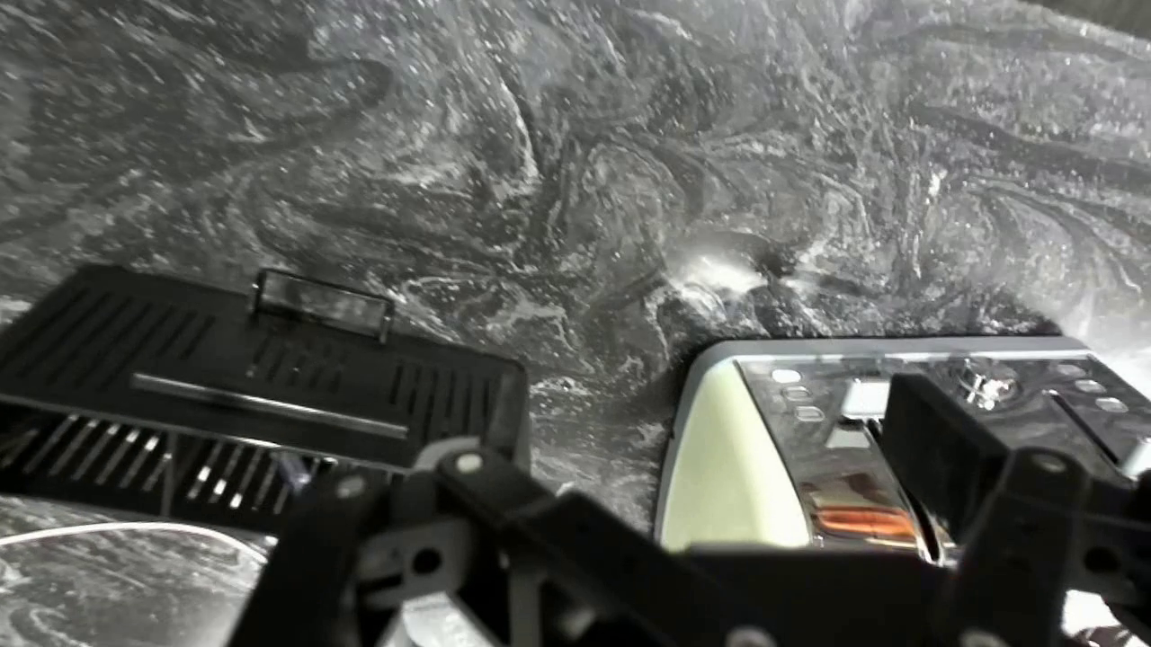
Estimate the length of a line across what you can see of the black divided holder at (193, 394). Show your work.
Actual size ~ 13.8 cm
Edges: (260, 531), (266, 270)
Size in the image = sqrt((266 - 260)**2 + (531 - 270)**2) = 261 px
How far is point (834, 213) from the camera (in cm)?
38.4
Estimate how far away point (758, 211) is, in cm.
37.8
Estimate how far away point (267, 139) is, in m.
0.329
